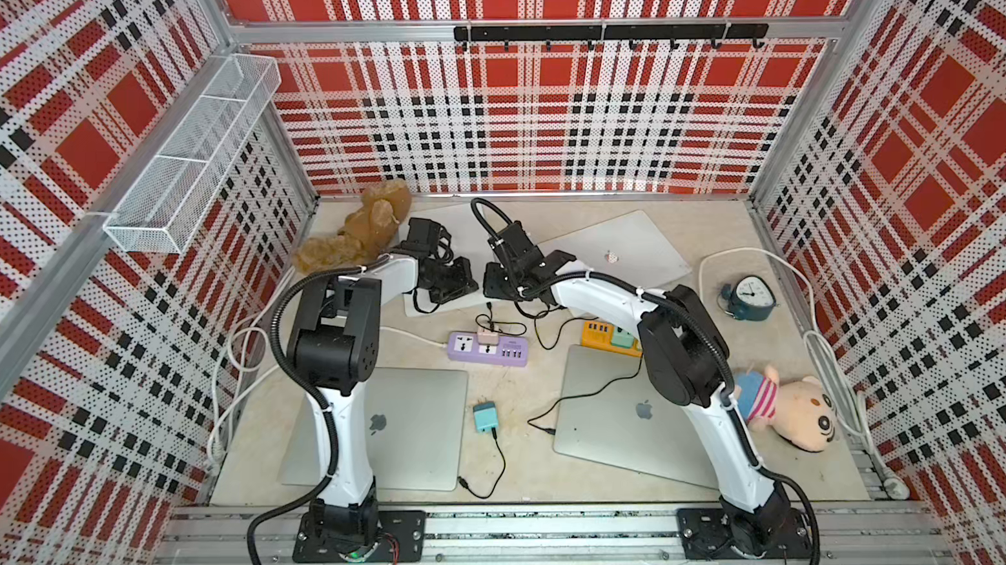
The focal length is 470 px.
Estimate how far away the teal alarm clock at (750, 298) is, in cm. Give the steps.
Endpoints: (729, 310), (770, 287)
Real size ≈ 9.9 cm
Size in the image = √((770 − 729)² + (310 − 287)²) = 47 px
Distance from the camera = focal length × real size ÷ size in the image = 470 × 9.9 ÷ 47 = 99.0 cm
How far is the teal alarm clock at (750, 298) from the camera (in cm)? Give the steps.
Endpoints: (738, 278), (762, 319)
Real size ≈ 9.6 cm
Size in the image = √((762 − 738)² + (319 − 278)²) = 48 px
Distance from the camera = focal length × real size ÷ size in the image = 470 × 9.6 ÷ 48 = 94.0 cm
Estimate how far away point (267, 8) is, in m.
0.891
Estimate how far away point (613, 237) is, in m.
1.139
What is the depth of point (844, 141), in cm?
95.5
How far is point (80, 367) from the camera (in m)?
0.617
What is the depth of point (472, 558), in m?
0.745
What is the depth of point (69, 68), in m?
0.604
